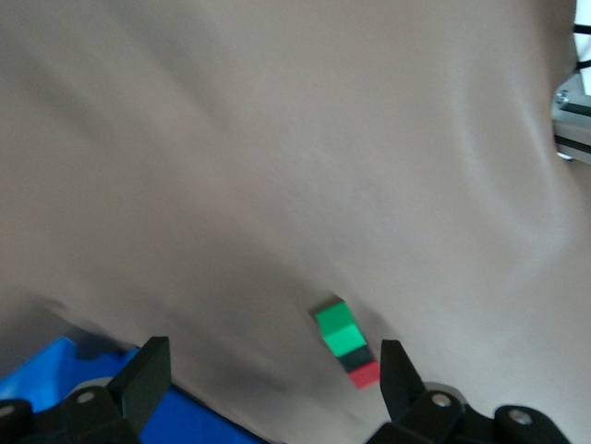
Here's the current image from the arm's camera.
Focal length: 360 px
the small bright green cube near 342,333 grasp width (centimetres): 3.5
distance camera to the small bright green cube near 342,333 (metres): 0.360
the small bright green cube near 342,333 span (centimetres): 5.0
